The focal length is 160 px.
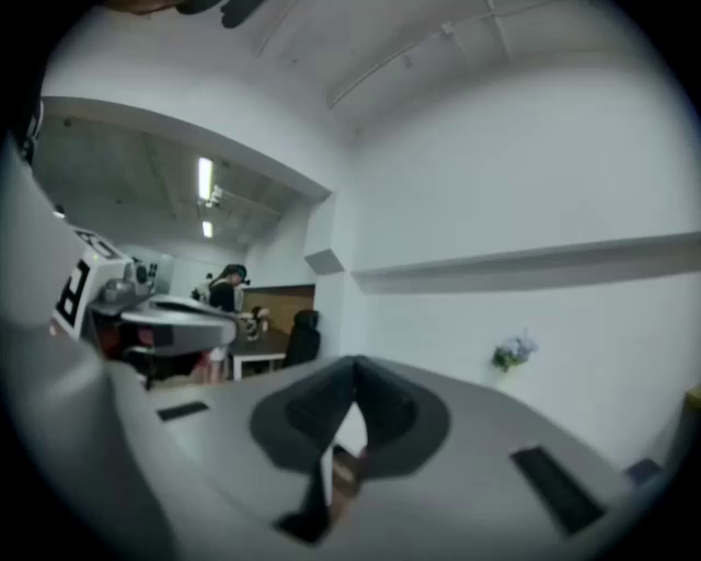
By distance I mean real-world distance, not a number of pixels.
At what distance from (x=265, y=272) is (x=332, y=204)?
8.034ft

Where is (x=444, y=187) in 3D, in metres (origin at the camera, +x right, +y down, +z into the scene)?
(0.482, -0.477, 0.756)

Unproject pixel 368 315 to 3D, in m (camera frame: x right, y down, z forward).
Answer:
(0.106, 0.279, 1.188)

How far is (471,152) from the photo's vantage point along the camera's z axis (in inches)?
25.36

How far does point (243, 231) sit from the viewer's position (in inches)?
181.18

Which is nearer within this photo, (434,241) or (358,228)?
(434,241)

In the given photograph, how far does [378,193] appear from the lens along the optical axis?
111.8cm

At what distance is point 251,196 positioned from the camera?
9.507ft

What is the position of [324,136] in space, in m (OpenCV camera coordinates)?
(-0.272, -1.304, 1.242)

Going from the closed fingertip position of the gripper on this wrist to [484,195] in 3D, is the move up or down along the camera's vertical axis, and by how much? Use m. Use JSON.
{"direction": "up", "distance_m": 0.427}

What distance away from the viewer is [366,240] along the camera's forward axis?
1.118 meters

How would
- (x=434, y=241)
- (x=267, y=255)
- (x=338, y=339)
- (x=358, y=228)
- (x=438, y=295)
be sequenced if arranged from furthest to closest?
(x=267, y=255), (x=358, y=228), (x=338, y=339), (x=438, y=295), (x=434, y=241)

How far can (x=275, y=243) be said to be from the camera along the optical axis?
2943 mm

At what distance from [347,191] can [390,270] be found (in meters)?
0.768

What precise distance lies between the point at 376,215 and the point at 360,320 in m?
0.778

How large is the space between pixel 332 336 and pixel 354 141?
1.998 meters

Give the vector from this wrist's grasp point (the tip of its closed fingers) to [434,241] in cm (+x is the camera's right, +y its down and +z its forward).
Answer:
(40.4, -22.9, 65.4)

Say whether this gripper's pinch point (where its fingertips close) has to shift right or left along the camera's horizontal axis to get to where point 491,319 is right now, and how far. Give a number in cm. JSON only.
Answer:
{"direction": "right", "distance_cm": 65.9}

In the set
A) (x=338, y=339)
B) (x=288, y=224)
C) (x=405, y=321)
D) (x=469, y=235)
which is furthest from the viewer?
(x=288, y=224)

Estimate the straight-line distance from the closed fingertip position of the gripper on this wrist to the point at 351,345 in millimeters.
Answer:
1128

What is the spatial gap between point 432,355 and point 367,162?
1.566 meters

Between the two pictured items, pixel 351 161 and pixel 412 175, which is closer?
pixel 412 175

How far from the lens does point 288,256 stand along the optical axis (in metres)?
2.246

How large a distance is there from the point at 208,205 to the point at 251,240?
2722mm

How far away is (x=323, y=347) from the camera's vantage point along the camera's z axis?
1.179 m

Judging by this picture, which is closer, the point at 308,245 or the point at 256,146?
the point at 256,146

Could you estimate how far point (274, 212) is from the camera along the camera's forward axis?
119.68 inches
